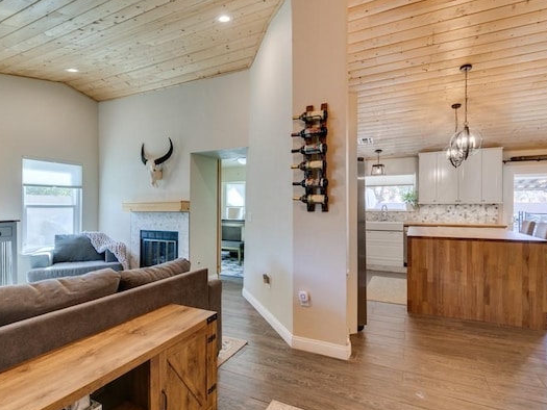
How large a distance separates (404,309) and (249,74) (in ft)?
11.9

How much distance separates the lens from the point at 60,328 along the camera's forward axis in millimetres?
1256

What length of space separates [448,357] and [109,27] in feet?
14.8

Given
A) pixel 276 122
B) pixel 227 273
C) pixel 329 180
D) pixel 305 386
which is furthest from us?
pixel 227 273

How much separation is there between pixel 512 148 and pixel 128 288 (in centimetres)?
706

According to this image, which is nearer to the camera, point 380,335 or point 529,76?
point 380,335

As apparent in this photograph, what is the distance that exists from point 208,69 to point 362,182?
8.76 feet

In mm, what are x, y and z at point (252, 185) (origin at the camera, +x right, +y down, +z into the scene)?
(-278, -254, 3821)

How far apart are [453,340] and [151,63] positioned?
4.77 m

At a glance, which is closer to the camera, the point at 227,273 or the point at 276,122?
the point at 276,122

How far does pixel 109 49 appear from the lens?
3501 mm

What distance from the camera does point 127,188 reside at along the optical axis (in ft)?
16.3

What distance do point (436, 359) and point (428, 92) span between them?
327 cm

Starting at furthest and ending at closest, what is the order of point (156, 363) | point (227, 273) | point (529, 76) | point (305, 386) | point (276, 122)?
point (227, 273), point (529, 76), point (276, 122), point (305, 386), point (156, 363)

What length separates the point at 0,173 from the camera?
154 inches

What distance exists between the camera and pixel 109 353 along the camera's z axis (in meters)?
1.21

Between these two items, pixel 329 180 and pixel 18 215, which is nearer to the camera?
pixel 329 180

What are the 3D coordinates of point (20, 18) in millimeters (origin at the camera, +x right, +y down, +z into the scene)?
(-2468, -1822, 2743)

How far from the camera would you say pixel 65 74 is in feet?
13.8

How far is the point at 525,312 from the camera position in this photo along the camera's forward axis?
10.6 ft

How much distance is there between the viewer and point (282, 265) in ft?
9.49

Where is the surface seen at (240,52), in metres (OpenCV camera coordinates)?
(-0.42, -1.92, 3.65)

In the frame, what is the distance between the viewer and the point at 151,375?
127 centimetres
